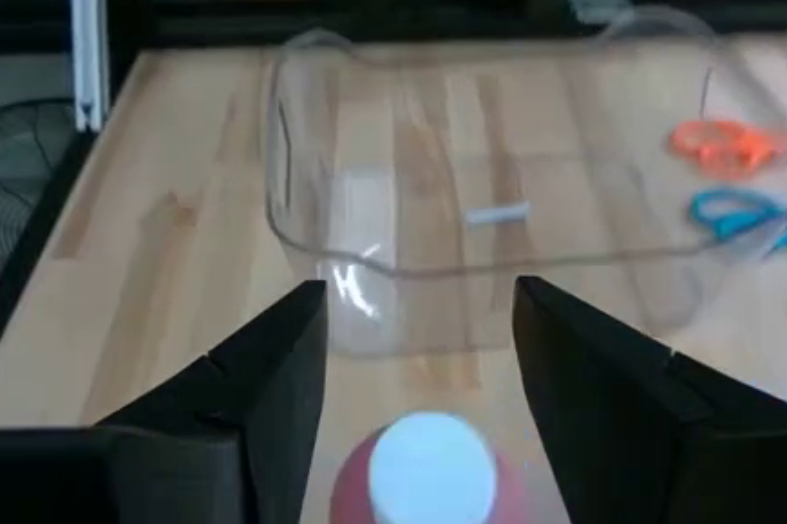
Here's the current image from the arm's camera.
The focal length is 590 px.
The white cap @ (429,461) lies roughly 39 millimetres from the fingertips.
